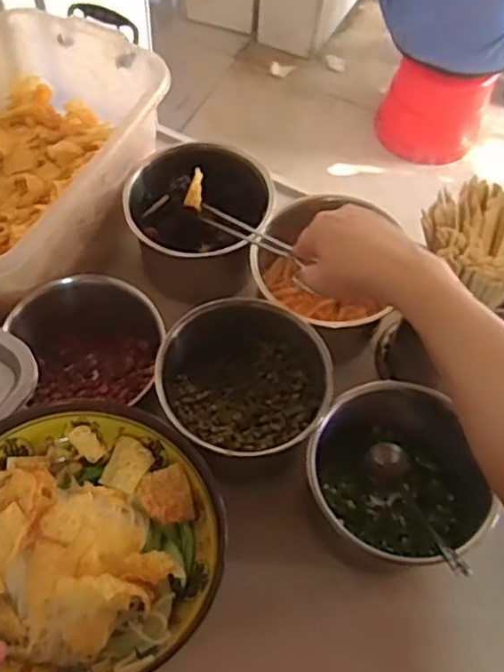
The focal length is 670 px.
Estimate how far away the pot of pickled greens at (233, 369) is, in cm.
70.9
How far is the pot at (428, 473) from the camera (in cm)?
67.2
